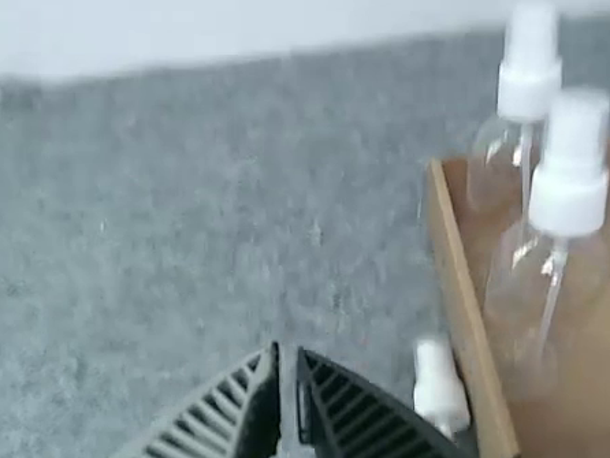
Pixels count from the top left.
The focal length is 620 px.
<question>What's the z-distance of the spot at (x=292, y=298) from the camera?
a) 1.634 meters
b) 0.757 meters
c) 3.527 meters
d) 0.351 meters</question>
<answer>d</answer>
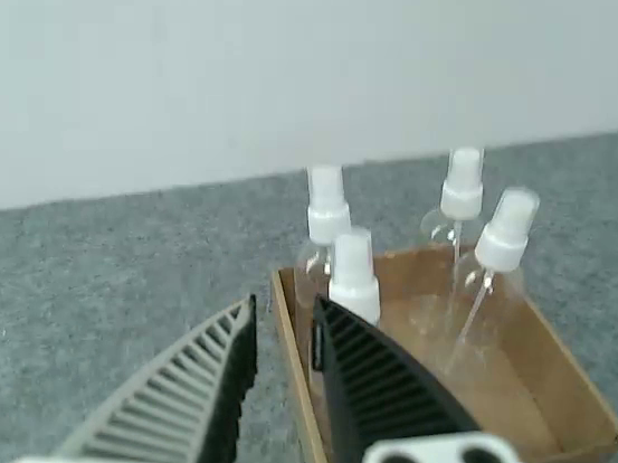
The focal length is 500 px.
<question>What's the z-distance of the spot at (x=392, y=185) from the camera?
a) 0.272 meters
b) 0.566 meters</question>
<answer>b</answer>
